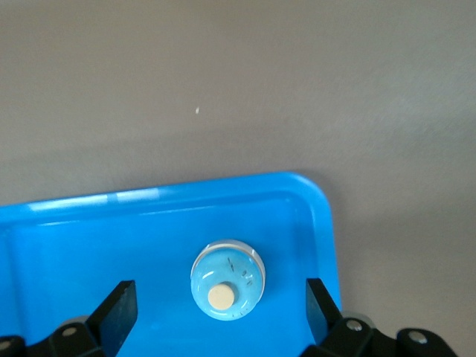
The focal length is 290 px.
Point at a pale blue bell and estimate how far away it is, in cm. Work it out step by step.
Position in the image: (227, 280)
Opposite edges: (227, 239), (227, 320)
Size in pixels = 320 - 239 = 81 px
True size: about 6.3 cm
Distance from the camera = focal length * true size / size in pixels = 290 * 6.3 / 81 = 22.6 cm
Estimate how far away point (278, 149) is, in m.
0.248
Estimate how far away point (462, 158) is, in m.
0.232
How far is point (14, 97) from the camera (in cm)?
27.2
